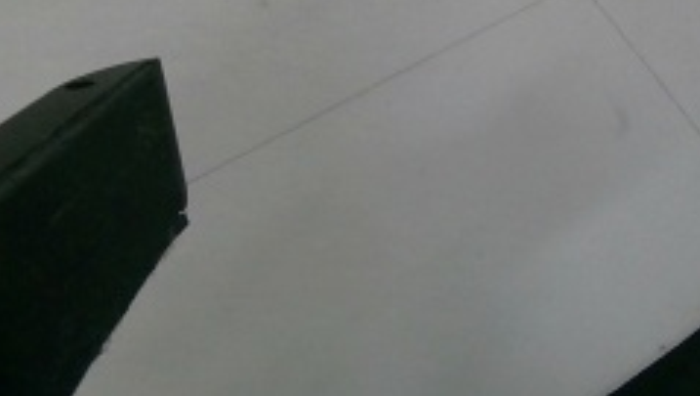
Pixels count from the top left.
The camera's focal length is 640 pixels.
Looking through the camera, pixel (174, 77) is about 19.5 centimeters away.
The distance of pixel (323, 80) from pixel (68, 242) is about 12.8 centimeters.
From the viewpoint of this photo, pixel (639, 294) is 16.7 centimeters away.
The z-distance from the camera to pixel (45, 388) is 7.2 centimeters.
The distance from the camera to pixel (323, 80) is 19.2 centimeters.
